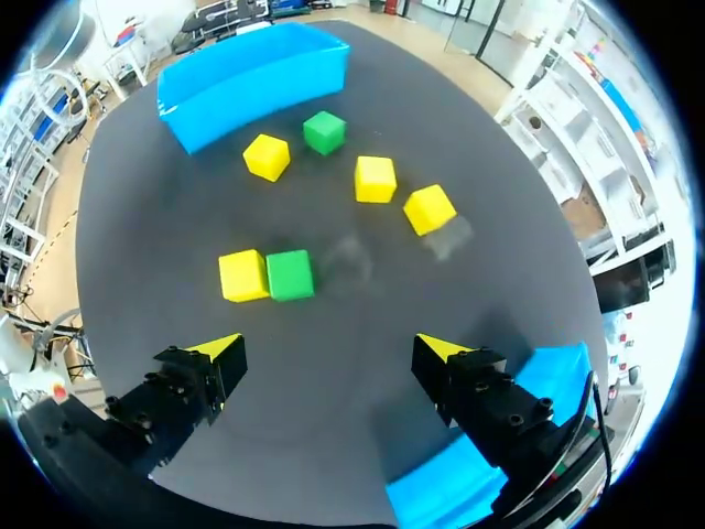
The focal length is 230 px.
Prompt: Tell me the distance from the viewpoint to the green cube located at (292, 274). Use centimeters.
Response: 15.4

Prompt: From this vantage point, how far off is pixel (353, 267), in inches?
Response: 7.3

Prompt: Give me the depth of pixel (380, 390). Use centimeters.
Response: 15.8

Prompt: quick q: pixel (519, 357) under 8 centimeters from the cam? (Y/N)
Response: N

